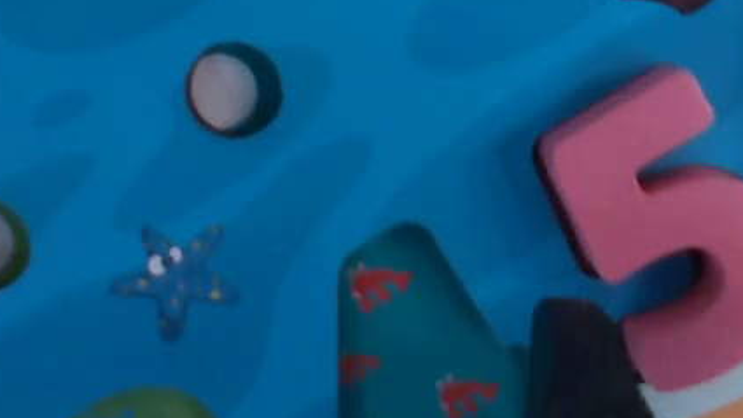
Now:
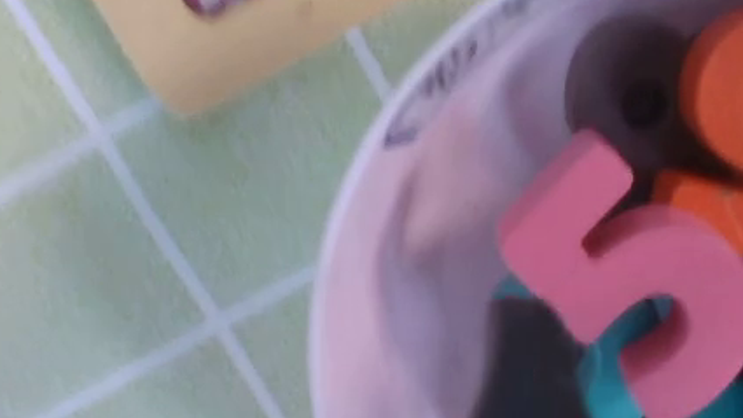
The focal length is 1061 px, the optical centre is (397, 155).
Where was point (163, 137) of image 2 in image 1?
out of view
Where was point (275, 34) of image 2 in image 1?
out of view
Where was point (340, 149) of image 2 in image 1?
out of view
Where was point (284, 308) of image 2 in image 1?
out of view
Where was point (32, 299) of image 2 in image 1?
out of view
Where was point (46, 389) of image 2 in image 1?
out of view
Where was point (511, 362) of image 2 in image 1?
on the gripper
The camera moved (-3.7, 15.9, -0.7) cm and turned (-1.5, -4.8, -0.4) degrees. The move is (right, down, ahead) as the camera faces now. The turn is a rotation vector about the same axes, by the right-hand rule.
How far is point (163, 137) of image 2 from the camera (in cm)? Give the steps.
Same point in image 1: out of view, so can't triangulate
Depth: about 19.8 cm
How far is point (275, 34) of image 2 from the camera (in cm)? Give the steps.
Same point in image 1: out of view, so can't triangulate
Depth: about 18.7 cm
